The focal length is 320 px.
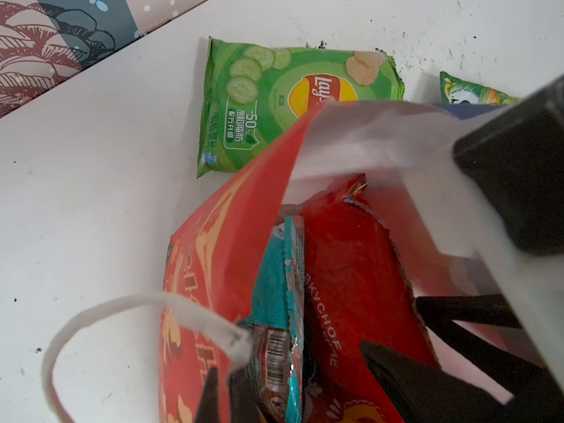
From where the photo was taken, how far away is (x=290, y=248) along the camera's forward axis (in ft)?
0.760

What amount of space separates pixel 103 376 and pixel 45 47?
355 mm

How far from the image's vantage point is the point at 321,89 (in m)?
0.372

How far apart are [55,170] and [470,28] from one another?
0.553 metres

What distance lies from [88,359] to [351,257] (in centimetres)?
28.4

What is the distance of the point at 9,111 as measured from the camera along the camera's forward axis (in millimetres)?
355

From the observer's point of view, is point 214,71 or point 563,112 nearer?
point 563,112

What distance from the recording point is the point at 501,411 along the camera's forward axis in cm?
11.1

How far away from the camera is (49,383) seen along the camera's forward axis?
29.5 cm

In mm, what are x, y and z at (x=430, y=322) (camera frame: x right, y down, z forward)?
(77, 55, 190)

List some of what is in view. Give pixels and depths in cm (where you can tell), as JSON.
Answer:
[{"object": "large red packet", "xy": [346, 275], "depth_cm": 22.1}, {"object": "green chip bag", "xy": [283, 100], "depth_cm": 35.7}, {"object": "small green pack", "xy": [470, 92], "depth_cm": 41.1}, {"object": "white cord handle", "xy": [68, 328]}]

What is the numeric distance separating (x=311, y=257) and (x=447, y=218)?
14.6cm

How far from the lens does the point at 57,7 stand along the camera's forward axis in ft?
1.003

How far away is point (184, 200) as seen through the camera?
356 millimetres

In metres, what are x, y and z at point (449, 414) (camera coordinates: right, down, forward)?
(0.052, 0.060, 0.116)

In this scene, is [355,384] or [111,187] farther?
[111,187]

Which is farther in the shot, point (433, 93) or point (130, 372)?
point (433, 93)

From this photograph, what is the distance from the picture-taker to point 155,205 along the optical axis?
0.349 metres
